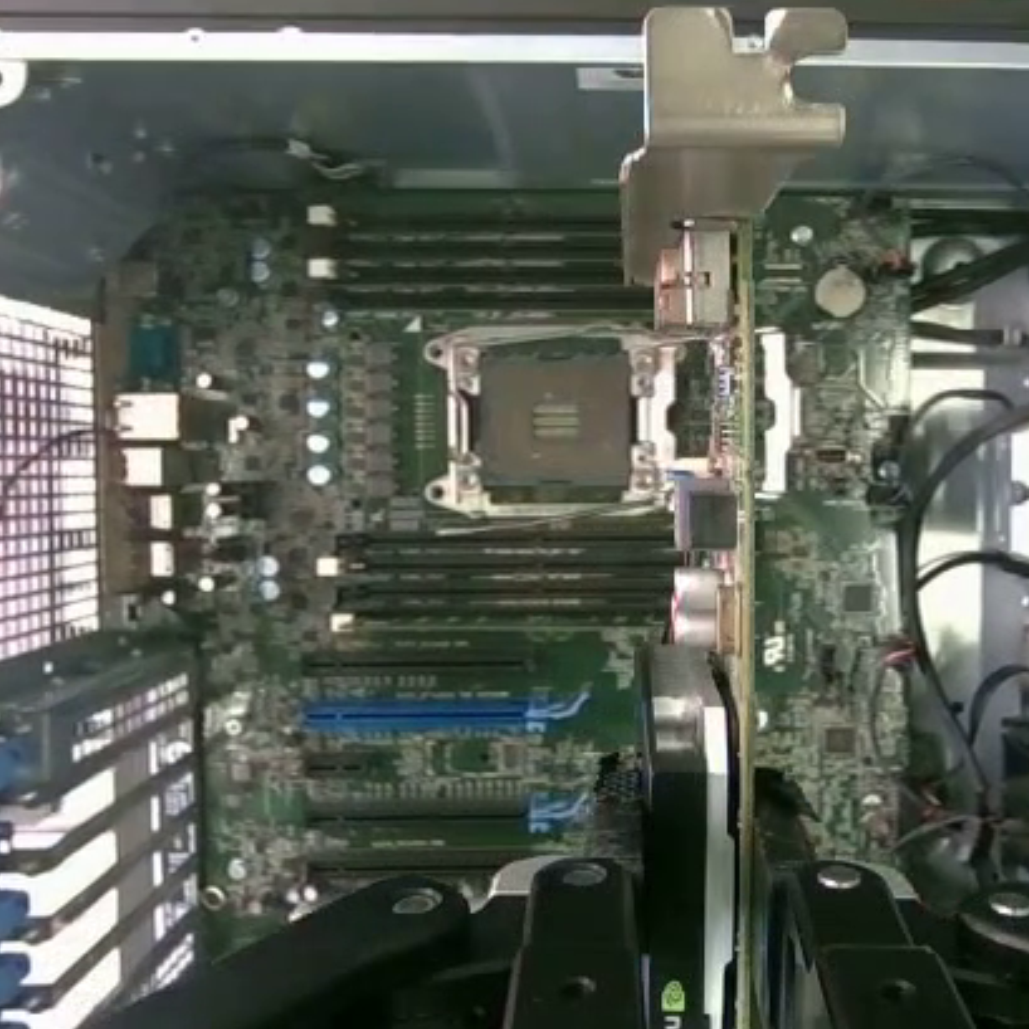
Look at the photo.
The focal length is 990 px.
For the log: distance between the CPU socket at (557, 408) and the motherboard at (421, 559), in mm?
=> 80
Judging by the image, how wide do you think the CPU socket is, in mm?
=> 85
